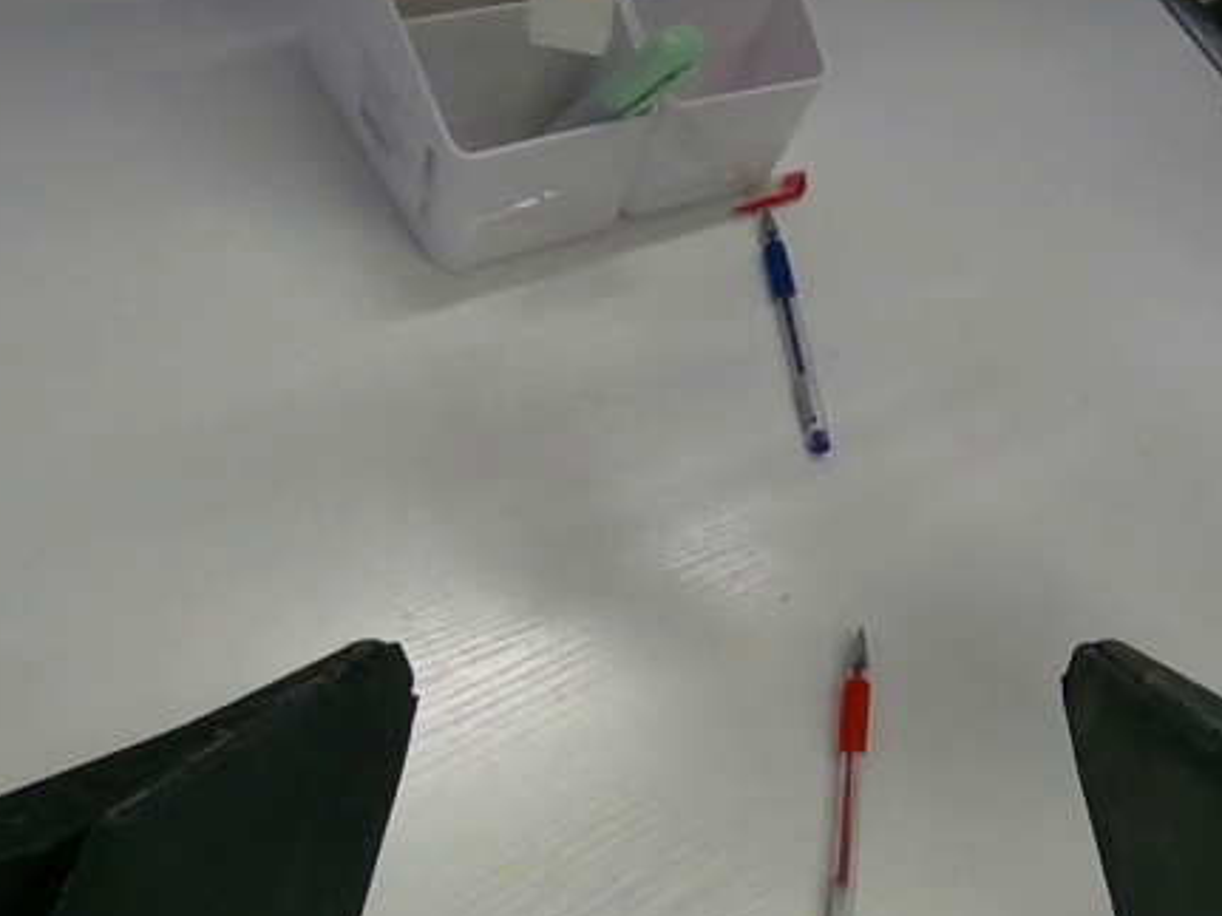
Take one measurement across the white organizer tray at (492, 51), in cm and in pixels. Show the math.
True size: about 22.1 cm
Edge pixels: (309, 59), (813, 39)
Apparent size = sqrt((813 - 309)^2 + (59 - 39)^2) = 504 px
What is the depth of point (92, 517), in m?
0.371
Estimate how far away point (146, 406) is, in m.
0.395
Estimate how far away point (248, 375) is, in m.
0.415
